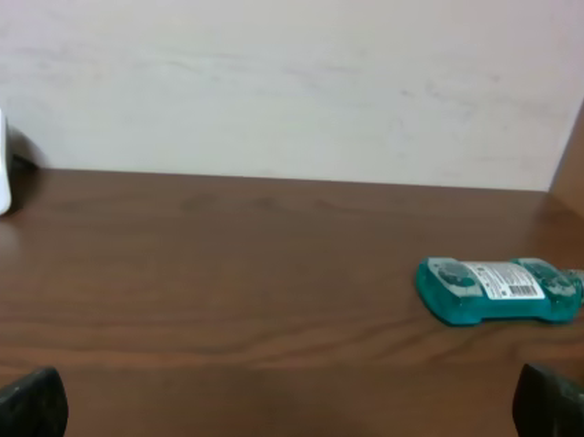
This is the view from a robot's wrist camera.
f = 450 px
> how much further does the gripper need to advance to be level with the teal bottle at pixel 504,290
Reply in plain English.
The forward distance from the fingertips along the gripper's pointing direction to the teal bottle at pixel 504,290 is 27.3 centimeters.
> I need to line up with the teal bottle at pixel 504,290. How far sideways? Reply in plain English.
Centering the tool tip on the teal bottle at pixel 504,290 calls for a sideways translation of 19.6 centimeters right.
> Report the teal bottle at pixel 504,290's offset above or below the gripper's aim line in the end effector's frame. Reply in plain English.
In the end effector's frame, the vertical correction needed to align with the teal bottle at pixel 504,290 is 13.0 centimeters down.
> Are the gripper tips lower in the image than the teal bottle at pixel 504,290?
Yes.
